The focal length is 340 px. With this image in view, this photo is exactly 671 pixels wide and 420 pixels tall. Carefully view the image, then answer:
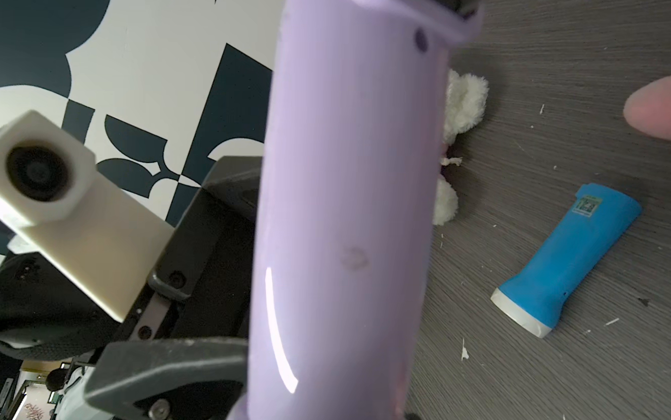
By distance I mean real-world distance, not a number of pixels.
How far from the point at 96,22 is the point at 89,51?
0.037m

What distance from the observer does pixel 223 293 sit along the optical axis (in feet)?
0.556

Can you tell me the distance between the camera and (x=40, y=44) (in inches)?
17.80

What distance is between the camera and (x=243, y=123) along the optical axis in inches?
22.58

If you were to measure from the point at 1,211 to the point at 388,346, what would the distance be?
0.471 ft

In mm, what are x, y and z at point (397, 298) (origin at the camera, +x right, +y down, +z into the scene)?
(11, 15, 61)

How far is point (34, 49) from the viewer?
1.481 ft

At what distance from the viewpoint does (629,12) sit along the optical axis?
326 mm

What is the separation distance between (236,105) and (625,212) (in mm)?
508

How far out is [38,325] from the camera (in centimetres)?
17.6

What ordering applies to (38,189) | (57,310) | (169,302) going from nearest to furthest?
(38,189) < (169,302) < (57,310)

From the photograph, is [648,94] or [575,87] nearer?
[648,94]

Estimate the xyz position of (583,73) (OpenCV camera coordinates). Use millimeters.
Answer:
(234, -118, 342)

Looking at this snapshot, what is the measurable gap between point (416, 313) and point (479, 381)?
1.043 feet

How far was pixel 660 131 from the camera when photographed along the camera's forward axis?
0.235 m

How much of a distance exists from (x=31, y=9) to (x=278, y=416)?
1.976 feet

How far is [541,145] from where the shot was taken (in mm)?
353

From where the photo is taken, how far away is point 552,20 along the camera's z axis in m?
0.393

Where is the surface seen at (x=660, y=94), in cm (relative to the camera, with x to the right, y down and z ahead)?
(20.5, -6.7, 22.9)

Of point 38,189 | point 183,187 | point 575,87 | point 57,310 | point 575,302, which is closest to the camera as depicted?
point 38,189

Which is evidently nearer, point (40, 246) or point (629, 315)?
point (40, 246)

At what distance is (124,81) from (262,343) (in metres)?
0.562

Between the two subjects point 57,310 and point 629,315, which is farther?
point 629,315
